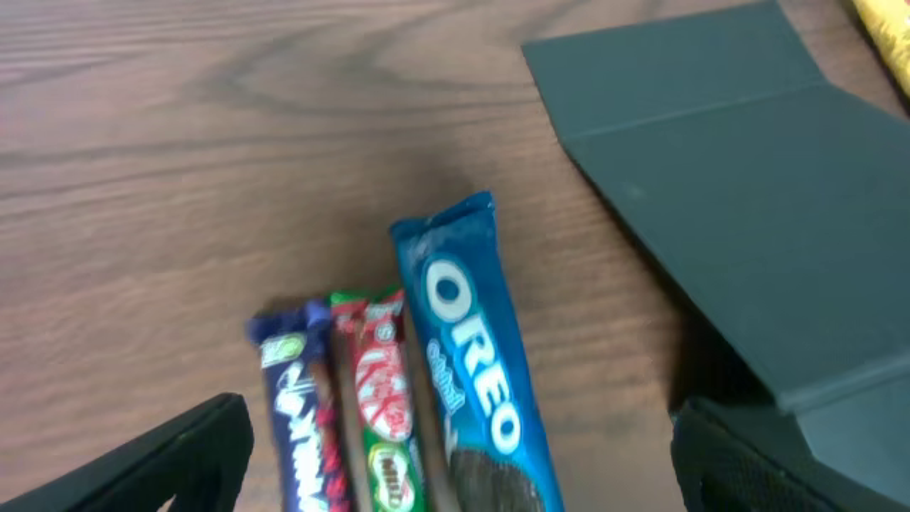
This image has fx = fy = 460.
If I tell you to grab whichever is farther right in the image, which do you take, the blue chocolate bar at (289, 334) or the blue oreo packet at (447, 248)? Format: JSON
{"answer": "the blue oreo packet"}
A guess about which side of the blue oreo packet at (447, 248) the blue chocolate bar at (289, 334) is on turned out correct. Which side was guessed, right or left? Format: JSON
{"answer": "left"}
